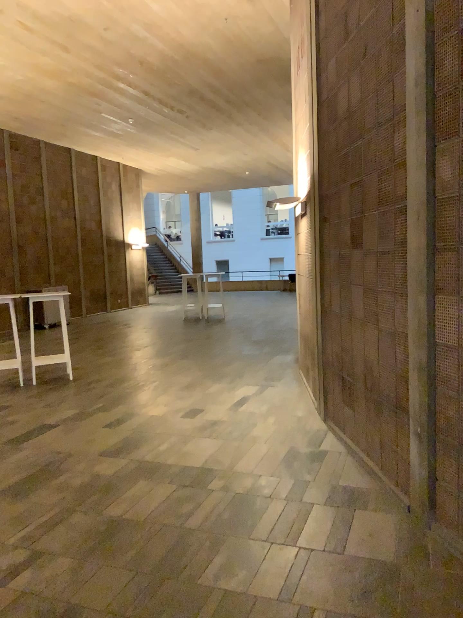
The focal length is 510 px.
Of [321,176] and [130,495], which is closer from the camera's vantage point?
[130,495]

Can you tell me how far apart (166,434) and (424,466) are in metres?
2.35

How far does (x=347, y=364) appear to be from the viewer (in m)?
4.06

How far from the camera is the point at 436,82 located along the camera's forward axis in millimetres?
2557

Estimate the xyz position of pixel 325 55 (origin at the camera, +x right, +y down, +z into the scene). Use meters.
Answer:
(0.76, -2.05, 4.20)

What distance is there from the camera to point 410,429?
2.94 m

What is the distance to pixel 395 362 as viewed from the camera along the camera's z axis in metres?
3.17

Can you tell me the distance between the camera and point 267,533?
289cm

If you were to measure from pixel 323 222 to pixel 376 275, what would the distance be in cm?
126

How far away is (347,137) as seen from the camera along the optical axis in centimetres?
381

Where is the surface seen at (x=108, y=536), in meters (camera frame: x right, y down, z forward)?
(-0.70, 1.29, 2.92)

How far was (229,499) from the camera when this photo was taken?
331cm

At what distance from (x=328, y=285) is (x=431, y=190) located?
1.90 metres

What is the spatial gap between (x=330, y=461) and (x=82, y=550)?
1.89 meters

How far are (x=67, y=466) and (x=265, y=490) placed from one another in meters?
1.56

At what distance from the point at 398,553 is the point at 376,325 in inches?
54.7

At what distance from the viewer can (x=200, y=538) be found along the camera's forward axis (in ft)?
9.40

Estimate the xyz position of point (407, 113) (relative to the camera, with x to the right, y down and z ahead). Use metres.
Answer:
(0.94, -1.04, 2.76)

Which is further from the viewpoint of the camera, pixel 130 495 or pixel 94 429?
pixel 94 429

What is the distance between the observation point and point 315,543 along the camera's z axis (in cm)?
278

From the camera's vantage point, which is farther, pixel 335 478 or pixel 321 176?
pixel 321 176
